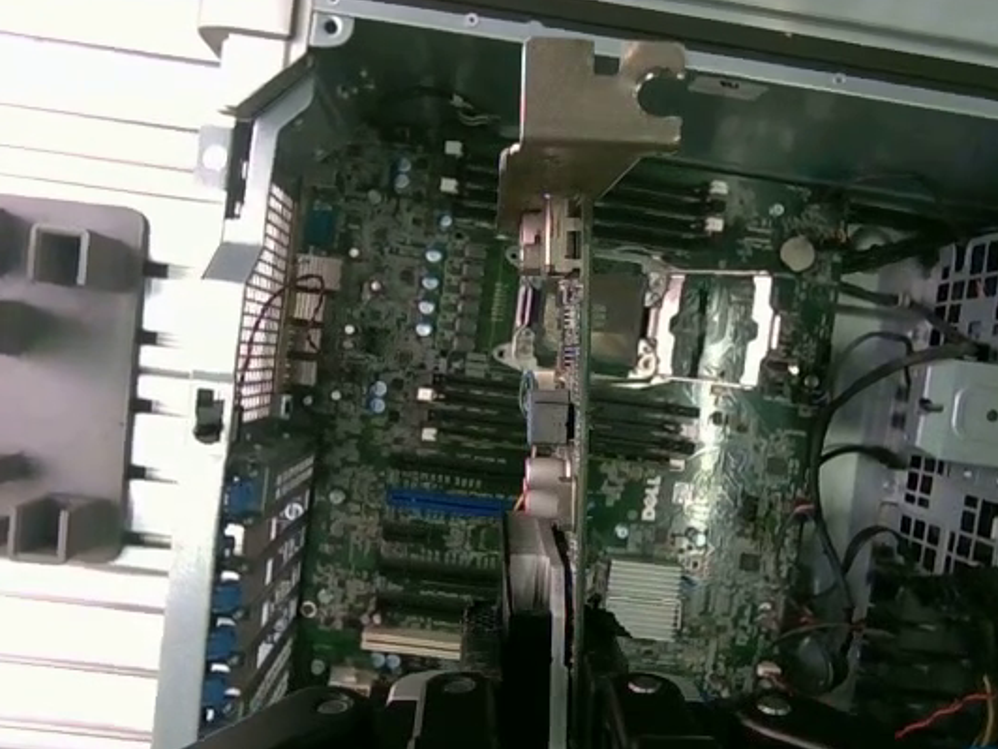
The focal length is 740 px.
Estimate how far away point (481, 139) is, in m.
0.406
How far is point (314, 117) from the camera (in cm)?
29.8
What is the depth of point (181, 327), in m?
0.432
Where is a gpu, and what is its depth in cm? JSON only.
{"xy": [539, 565], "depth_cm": 14.3}
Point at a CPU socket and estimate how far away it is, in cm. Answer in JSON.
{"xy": [702, 333], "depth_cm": 41.3}
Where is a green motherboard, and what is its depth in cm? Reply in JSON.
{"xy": [413, 321], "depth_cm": 41.6}
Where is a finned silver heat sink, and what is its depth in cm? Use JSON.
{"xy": [642, 605], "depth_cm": 42.6}
